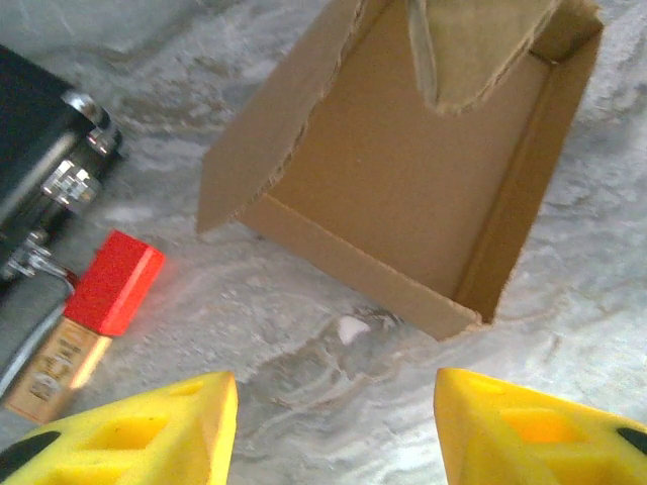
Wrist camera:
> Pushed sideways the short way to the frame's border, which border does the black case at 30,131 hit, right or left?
left
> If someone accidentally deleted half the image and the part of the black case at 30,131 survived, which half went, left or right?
right
